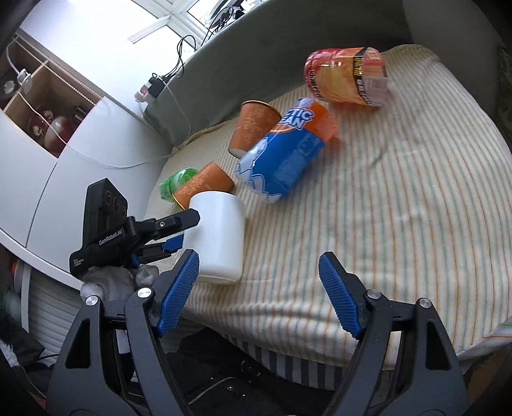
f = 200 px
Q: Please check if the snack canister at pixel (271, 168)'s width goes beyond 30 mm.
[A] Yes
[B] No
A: A
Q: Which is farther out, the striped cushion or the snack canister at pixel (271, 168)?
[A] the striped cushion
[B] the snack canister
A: B
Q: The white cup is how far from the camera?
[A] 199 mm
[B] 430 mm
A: A
